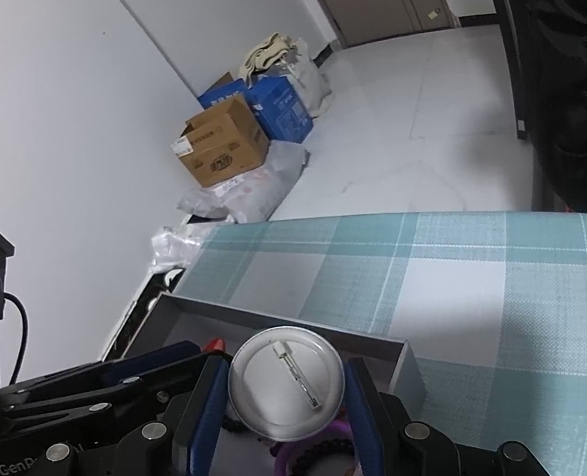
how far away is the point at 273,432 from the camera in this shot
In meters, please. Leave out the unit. 0.095
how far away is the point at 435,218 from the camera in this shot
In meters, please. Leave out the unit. 0.241
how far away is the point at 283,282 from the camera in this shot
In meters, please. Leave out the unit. 0.271
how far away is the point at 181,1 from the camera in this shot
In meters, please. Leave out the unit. 1.141
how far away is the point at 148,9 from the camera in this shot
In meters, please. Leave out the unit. 1.016
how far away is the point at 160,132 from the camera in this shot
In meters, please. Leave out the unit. 1.111
